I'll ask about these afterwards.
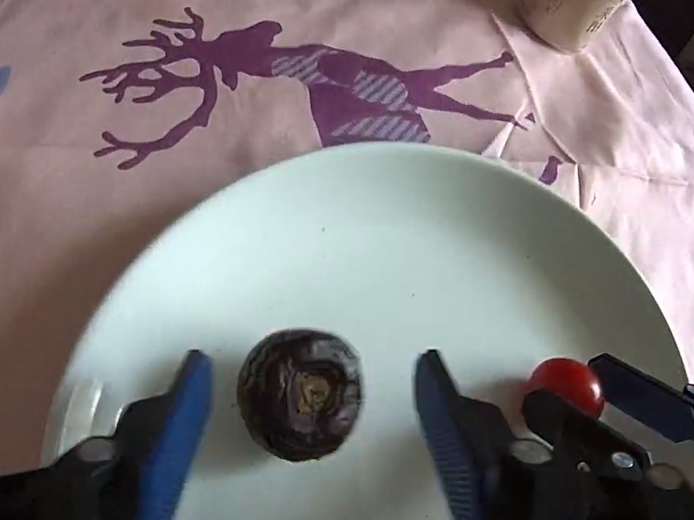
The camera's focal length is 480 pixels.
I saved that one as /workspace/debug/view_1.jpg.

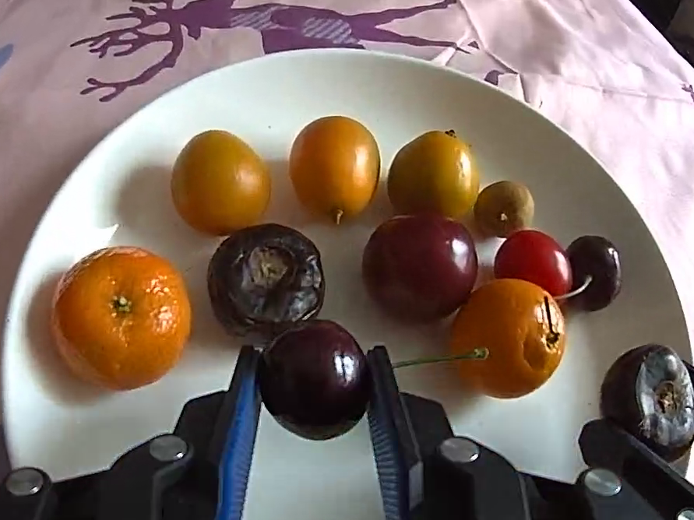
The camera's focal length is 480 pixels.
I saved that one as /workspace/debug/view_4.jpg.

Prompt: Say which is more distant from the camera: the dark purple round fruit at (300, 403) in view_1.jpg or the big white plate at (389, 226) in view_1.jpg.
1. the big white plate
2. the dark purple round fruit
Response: 1

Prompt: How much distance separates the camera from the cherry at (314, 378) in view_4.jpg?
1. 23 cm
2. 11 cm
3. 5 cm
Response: 2

